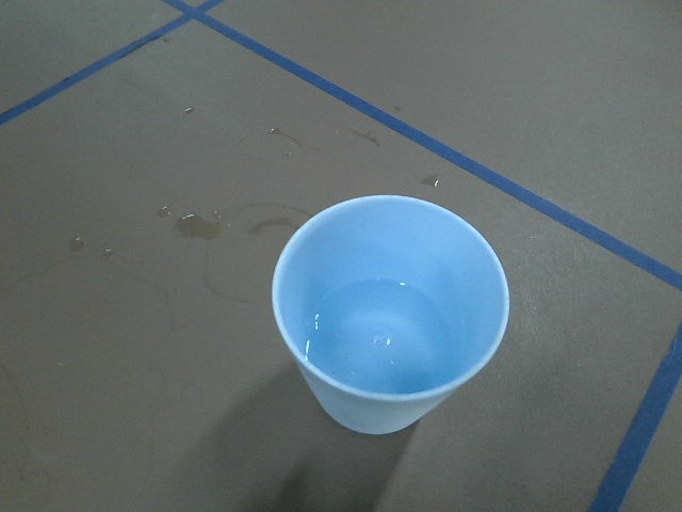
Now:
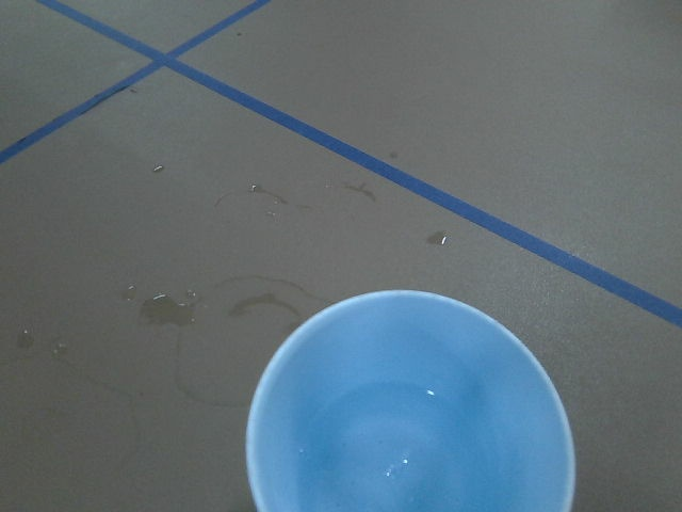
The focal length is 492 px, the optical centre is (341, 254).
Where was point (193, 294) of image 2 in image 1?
[219, 215]
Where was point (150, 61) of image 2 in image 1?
[181, 14]
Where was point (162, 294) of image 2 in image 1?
[192, 214]
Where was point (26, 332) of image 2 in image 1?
[77, 238]
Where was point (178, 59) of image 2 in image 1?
[206, 13]
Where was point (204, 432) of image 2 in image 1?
[227, 322]
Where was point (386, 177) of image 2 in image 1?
[389, 127]
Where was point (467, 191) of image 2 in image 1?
[459, 142]
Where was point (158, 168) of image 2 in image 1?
[188, 109]
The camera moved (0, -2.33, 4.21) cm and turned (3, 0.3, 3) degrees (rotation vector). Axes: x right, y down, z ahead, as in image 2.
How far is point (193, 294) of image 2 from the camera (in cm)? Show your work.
In image 1: (219, 215)
Lens distortion: small
With the camera's turn undone = (219, 215) rotated by (-3, -0.3, -3) degrees = (215, 247)
Shift in y = 247 - 294 = -47 px
Pixels from centre = 247 - 254 = -7 px
Depth = (focal length * move down - pixels from centre * move ahead) / shift = (492 * (-2.33) - (-7) * 4.21) / (-47) = (-1146.36 - (-29.47)) / (-47) = -1116.89 / (-47) = 23.8 cm
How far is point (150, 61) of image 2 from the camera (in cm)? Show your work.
In image 1: (181, 14)
Lens distortion: small
With the camera's turn undone = (181, 14) rotated by (-3, -0.3, -3) degrees = (170, 53)
Shift in x = 170 - 150 = 20 px
Pixels from centre = 170 - 341 = -171 px
Depth = (focal length * move right - pixels from centre * move ahead) / shift = (492 * 0 - (-171) * 4.21) / 20 = (0 - (-719.91)) / 20 = 719.91 / 20 = 36.0 cm
